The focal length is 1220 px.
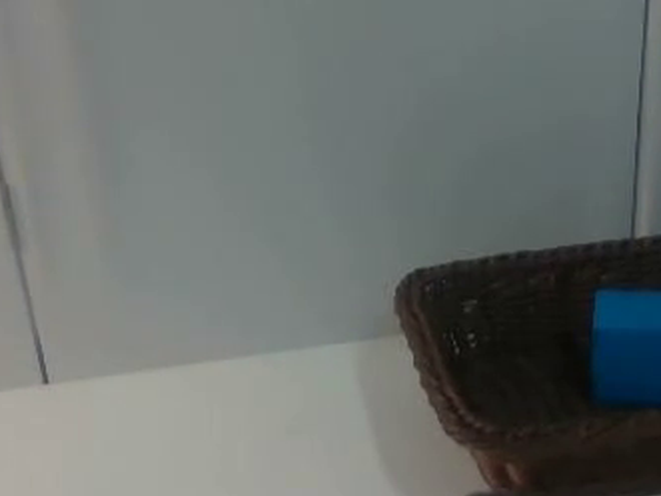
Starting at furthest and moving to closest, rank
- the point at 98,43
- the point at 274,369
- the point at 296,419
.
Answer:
the point at 274,369, the point at 296,419, the point at 98,43

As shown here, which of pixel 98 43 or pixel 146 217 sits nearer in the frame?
pixel 98 43

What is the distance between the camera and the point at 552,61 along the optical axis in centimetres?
75.3

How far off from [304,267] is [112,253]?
119 millimetres

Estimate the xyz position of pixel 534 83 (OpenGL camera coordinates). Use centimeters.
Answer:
(12.7, 10.4, -75.8)

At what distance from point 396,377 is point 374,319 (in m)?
0.050

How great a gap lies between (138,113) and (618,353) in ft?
1.025

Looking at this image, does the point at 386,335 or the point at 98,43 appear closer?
the point at 98,43

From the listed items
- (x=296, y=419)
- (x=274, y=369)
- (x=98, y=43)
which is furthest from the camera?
(x=274, y=369)

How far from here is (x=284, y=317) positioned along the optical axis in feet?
2.669

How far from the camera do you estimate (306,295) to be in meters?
0.808

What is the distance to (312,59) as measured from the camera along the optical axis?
0.729 metres

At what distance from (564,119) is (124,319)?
1.008 ft

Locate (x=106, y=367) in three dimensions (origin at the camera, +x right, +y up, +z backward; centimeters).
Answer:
(-14.3, -7.7, -81.1)

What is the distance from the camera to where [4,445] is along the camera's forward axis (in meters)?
0.759

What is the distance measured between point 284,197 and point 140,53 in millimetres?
126

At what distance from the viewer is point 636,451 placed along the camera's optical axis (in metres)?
0.639

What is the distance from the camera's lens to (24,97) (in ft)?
2.344

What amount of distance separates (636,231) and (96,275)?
35.6 cm

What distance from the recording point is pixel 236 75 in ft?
2.384

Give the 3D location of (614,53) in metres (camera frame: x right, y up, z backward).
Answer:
(0.178, 0.123, -0.756)

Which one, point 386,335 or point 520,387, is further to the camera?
point 386,335

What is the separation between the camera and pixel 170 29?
0.707m
